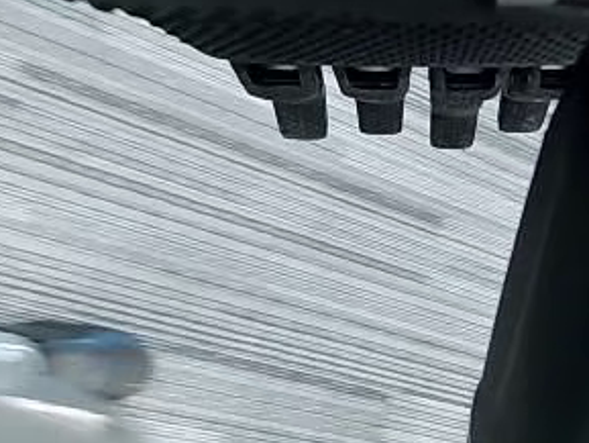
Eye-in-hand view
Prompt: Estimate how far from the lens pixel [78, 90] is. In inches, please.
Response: 23.6

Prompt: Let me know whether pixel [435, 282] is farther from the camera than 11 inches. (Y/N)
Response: Y

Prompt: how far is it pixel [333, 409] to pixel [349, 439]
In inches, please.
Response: 1.5

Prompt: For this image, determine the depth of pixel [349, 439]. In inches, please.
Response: 24.9

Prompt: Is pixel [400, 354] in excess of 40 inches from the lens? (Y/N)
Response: N

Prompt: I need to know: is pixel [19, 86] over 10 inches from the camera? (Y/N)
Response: Y

